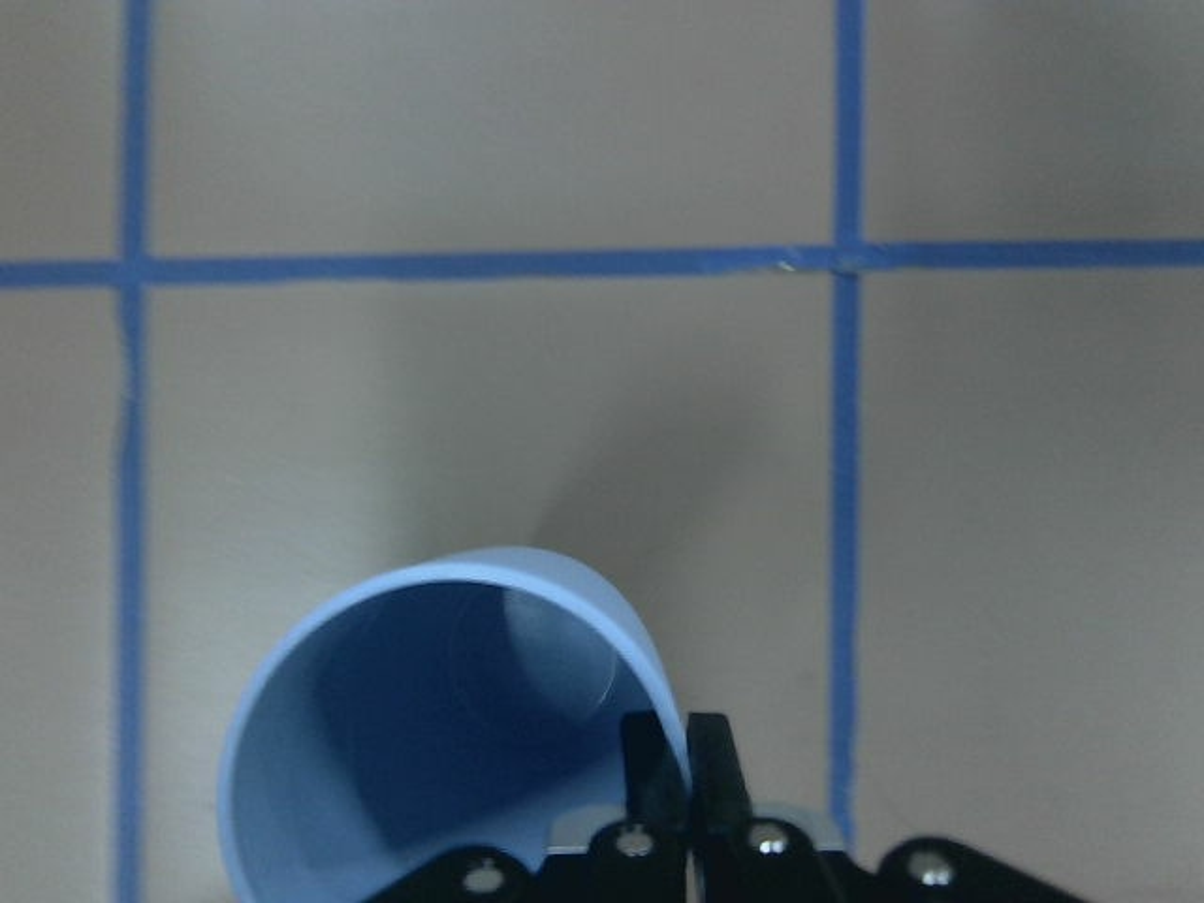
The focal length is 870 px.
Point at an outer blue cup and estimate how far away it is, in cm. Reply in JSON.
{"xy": [441, 710], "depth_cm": 23.1}
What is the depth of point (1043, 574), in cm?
28.5
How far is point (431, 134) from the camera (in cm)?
27.7
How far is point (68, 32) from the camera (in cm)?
27.3
